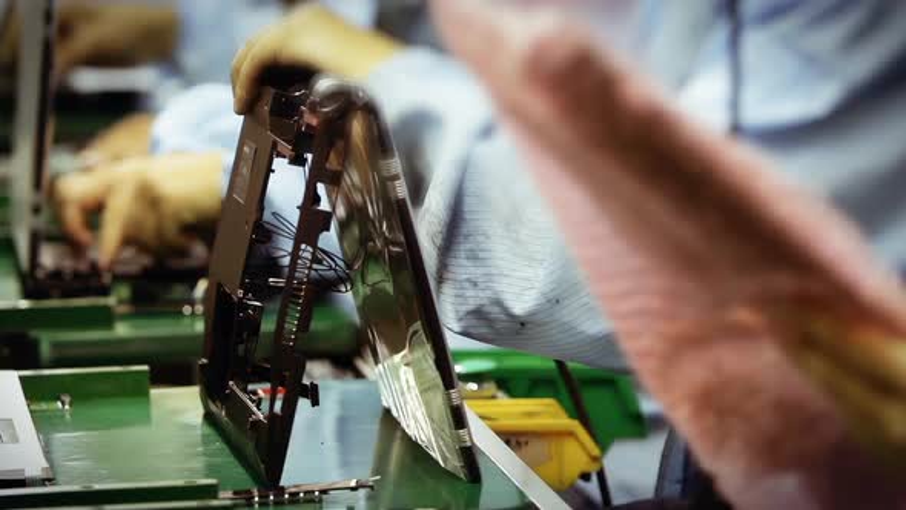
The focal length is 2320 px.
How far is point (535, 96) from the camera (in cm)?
113.9
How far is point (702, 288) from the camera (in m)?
1.176
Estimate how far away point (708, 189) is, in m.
1.135
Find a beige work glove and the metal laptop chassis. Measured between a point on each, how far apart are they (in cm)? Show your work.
Beige work glove: at (142, 203), depth ≈ 252.1 cm
Metal laptop chassis: at (240, 291), depth ≈ 169.8 cm
Gap in the image plane ≈ 20.0 cm
Depth gap = 252.1 - 169.8 = 82.3 cm
Total distance = √(gap in the image plane² + depth gap²) = √(20.0² + 82.3²) = 84.7 cm
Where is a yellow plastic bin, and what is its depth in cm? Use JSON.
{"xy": [542, 437], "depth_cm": 187.4}
